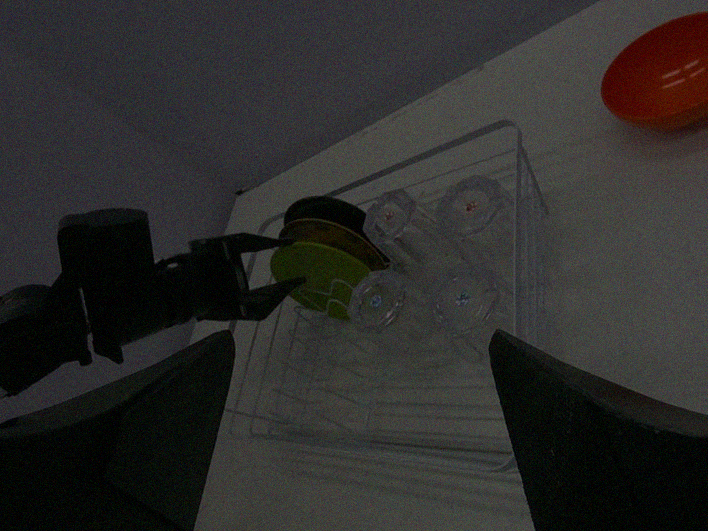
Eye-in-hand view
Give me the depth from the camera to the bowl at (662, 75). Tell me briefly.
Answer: 41.8 cm or so.
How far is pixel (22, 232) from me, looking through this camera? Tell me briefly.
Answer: I'd estimate 75.4 cm.
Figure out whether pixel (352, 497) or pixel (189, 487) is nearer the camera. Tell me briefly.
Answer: Pixel (189, 487) is nearer the lens.
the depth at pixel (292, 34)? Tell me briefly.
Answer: Approximately 69.8 cm.
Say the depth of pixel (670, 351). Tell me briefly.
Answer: 33.6 cm from the camera.
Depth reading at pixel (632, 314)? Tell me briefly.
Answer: Maybe 36.6 cm.
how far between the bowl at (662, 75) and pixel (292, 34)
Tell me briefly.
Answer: I get 52.9 cm.
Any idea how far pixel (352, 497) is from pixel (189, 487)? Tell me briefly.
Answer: Just about 40.7 cm.
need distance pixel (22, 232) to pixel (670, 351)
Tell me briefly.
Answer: They're about 94.6 cm apart.
